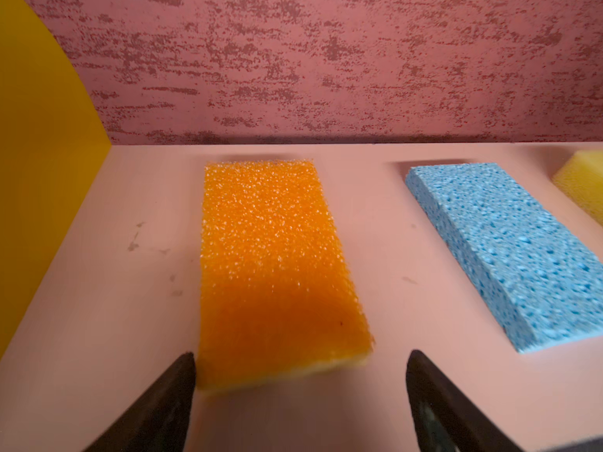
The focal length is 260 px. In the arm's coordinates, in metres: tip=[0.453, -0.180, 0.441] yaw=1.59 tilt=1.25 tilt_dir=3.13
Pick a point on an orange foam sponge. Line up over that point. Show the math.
Orange foam sponge: at (283, 322)
Spot straight below the gripper: (297, 372)
Error right in the image ≈ -0.006 m
Error up in the image ≈ 0.016 m
Image right, in the arm's axes = (cos(yaw), sin(yaw)) = (cos(1.59), sin(1.59)) = (-0.019, 1.000)
Image up, in the arm's axes = (-sin(yaw), cos(yaw)) = (-1.000, -0.019)
Move = error right × image right + error up × image up = -0.006 × (-0.019, 1.000) + 0.016 × (-1.000, -0.019) = (-0.016, -0.006) m
Goal = tip + move = (0.453, -0.180) + (-0.016, -0.006) = (0.437, -0.186) m
Distance to move = √((-0.016)² + (-0.006)²) = 0.017 m
Already lined up (within 0.02 m)? 0.017 < 0.02, so yes
